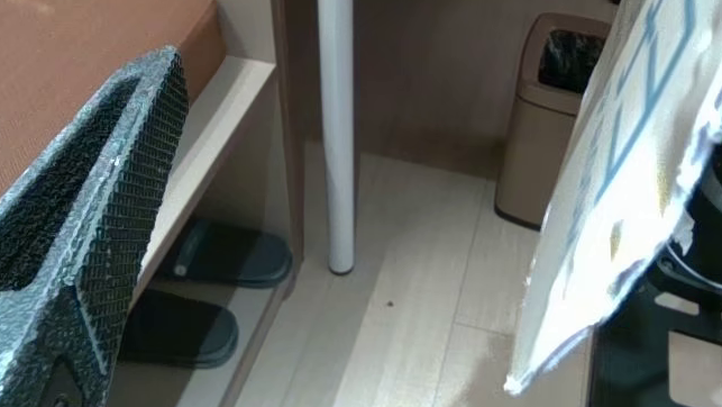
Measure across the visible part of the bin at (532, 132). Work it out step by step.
True size ≈ 33.9 cm
Edges: (503, 217), (574, 15)
Apparent size = sqrt((574 - 503)^2 + (217 - 15)^2) = 214 px
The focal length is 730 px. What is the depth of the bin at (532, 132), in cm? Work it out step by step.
Depth = focal length * true size / apparent size = 730 * 33.9 / 214 = 115.6 cm
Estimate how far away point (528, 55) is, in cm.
106.6
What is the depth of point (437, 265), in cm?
111.2
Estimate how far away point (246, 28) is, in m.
0.810
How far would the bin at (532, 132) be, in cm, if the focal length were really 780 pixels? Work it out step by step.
Depth = focal length * true size / apparent size = 780 * 33.9 / 214 = 123.6 cm
